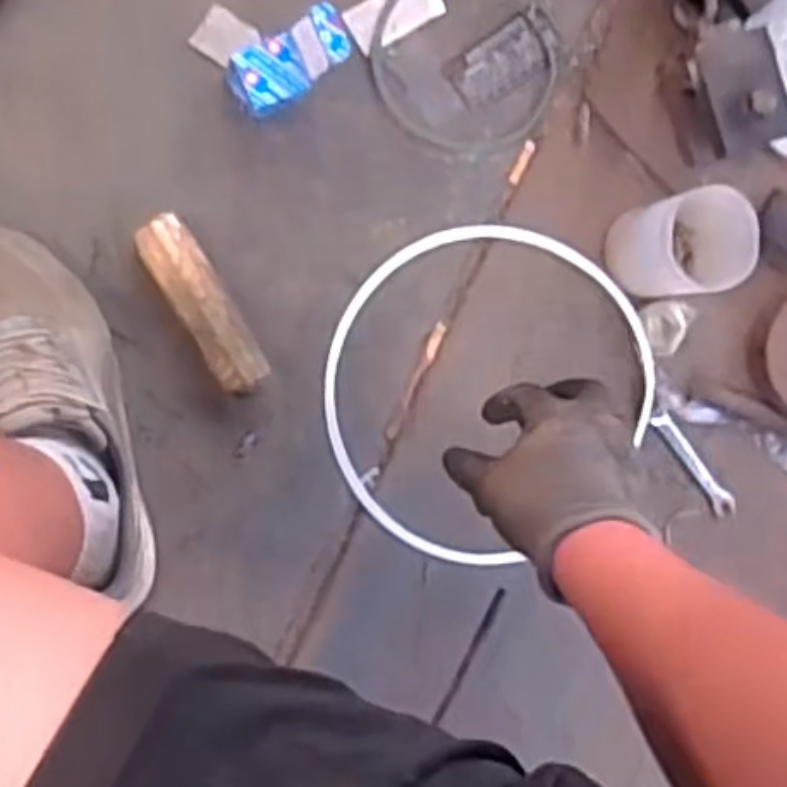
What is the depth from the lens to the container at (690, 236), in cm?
80.9
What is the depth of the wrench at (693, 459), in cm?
85.6
